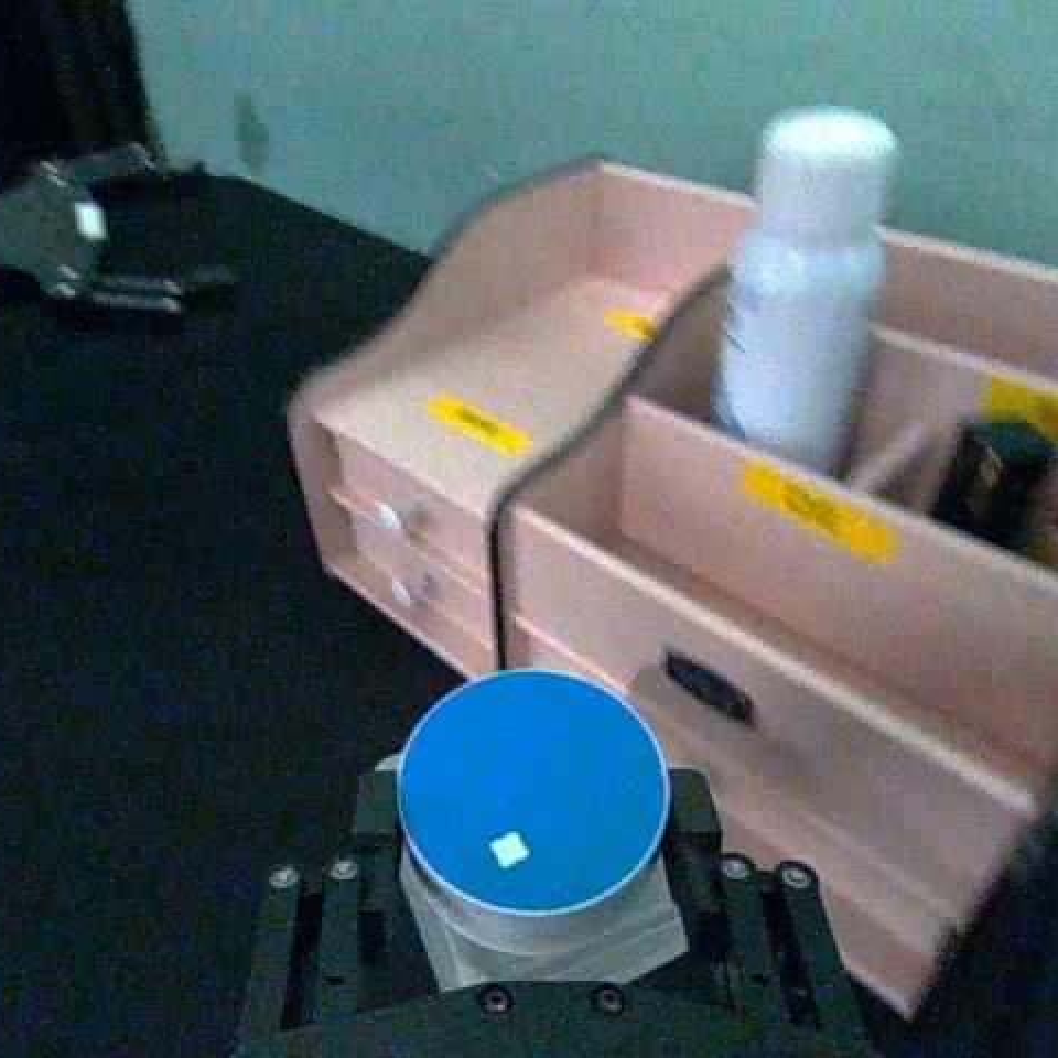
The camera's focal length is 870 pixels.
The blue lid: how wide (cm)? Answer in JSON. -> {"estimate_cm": 5}
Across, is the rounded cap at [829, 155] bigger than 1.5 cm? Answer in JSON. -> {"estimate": true}
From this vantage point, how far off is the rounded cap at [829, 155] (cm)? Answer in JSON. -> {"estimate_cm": 23}
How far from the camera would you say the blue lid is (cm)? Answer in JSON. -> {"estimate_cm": 15}
